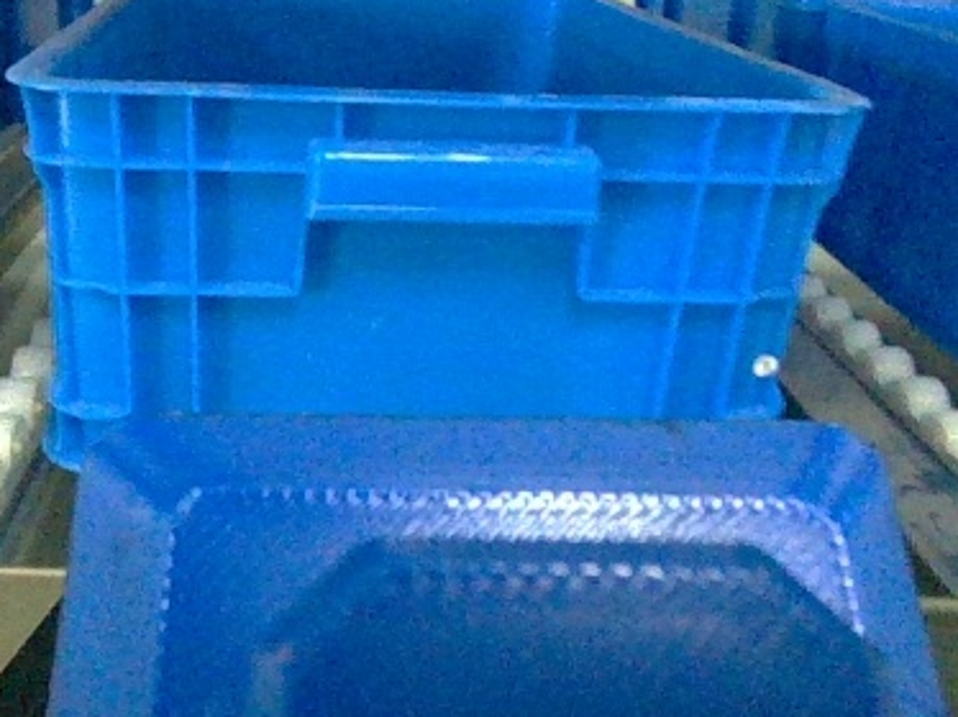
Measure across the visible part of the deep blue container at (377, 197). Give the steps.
Actual size ≈ 29.1 cm
Endpoints: (49, 221), (842, 165)
Apparent size = √((842 − 49)² + (221 − 165)²) = 795 px
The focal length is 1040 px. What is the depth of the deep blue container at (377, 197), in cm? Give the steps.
Distance from the camera = focal length × actual size ÷ apparent size = 1040 × 29.1 ÷ 795 = 38.1 cm
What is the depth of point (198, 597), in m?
0.076
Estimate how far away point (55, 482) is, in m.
0.466
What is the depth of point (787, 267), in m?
0.400
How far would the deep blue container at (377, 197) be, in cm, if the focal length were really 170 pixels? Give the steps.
Distance from the camera = focal length × actual size ÷ apparent size = 170 × 29.1 ÷ 795 = 6.2 cm
